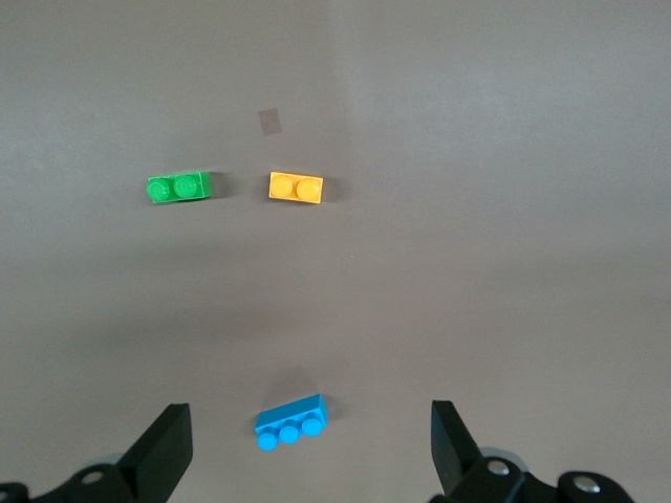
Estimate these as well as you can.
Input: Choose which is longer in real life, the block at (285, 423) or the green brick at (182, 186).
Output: The block
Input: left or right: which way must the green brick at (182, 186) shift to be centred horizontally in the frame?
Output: Right
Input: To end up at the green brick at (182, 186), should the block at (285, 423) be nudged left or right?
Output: Left
